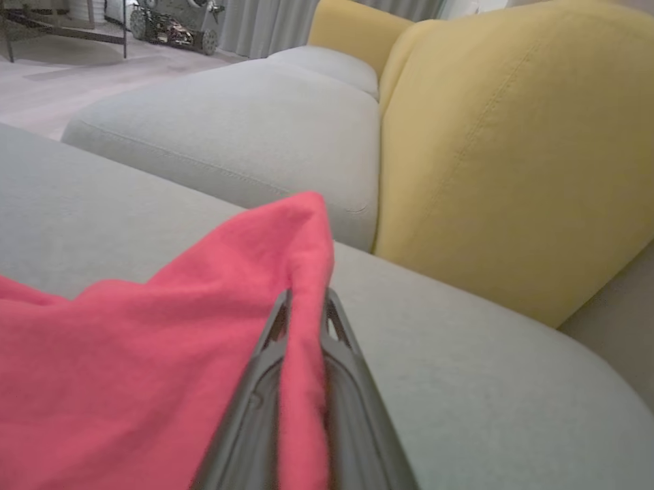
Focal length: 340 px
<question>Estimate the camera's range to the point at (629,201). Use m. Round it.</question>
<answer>~0.42 m</answer>
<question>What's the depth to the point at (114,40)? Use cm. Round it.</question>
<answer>~207 cm</answer>
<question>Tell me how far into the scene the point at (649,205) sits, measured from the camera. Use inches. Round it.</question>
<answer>~17 in</answer>
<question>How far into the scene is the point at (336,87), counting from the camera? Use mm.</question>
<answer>~1209 mm</answer>
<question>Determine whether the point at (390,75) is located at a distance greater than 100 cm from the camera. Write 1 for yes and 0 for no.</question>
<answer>1</answer>
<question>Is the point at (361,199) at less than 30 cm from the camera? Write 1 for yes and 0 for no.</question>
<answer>0</answer>
